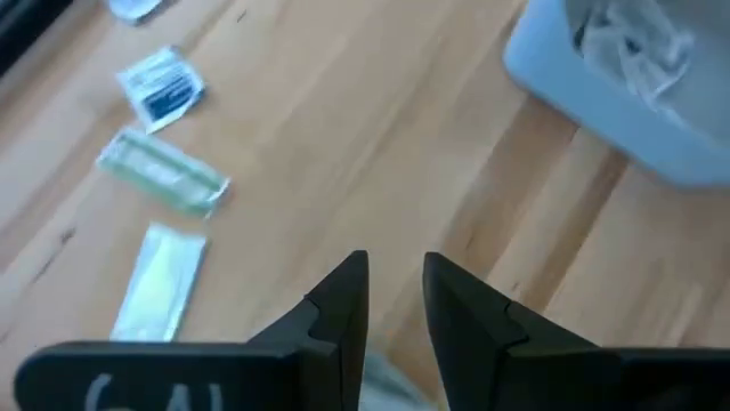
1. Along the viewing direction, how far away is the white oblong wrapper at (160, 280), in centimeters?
Depth: 24.4 centimeters.
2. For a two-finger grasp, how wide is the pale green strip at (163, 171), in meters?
Roughly 0.036 meters.
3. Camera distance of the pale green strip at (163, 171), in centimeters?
About 25.6 centimeters.
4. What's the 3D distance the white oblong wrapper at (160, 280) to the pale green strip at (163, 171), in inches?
roughly 2.9 inches
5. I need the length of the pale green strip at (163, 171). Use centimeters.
Around 8.8 centimeters, longest side.
